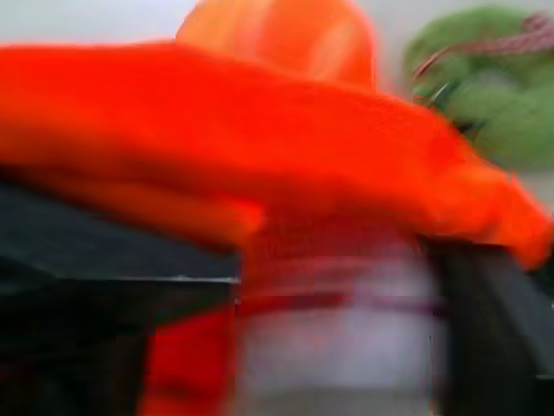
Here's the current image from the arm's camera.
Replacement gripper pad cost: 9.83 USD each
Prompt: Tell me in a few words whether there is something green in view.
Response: Yes, there is.

Prompt: If you stretched a string from the point at [333, 351] straight to the point at [137, 365], how long would it be?
Response: As the crow flies, the point at [333, 351] to the point at [137, 365] is 0.030 m.

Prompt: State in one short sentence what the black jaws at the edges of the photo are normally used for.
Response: They are normally used for gripping and holding objects.

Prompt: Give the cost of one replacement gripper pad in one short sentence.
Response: One replacement gripper pad costs 9.83 USD.

Prompt: Please determine whether the point at [518, 131] is closer to the camera than the point at [325, 201]. (Y/N)
Response: N

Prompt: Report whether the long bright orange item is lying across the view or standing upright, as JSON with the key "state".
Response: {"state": "lying across the view"}

